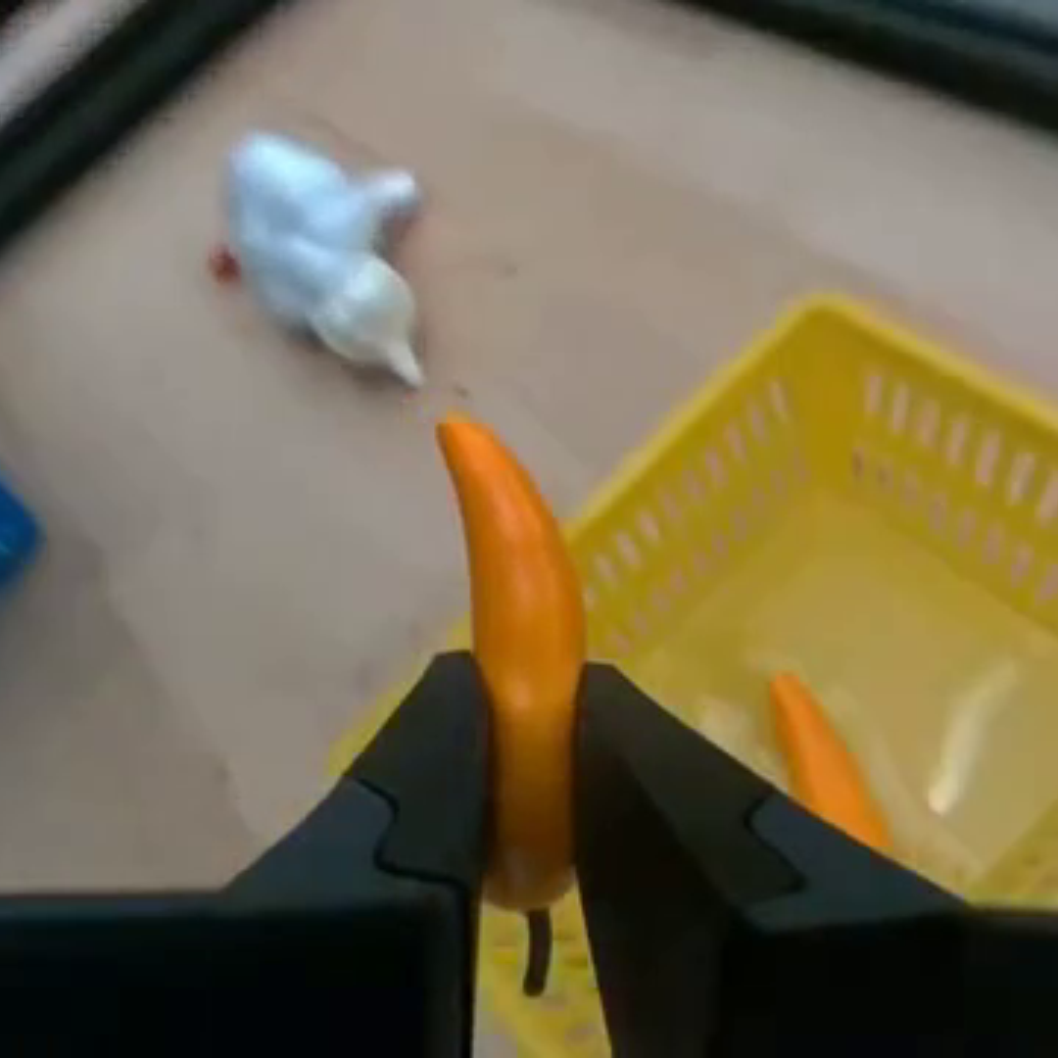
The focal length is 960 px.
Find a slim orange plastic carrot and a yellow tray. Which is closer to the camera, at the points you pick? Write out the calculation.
Slim orange plastic carrot: pixel (527, 598), depth ≈ 10.0 cm
Yellow tray: pixel (1056, 627), depth ≈ 20.5 cm
Depths: 10.0 < 20.5
Answer: slim orange plastic carrot
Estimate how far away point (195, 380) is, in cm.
35.7
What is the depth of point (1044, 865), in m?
0.167
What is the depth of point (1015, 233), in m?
0.258
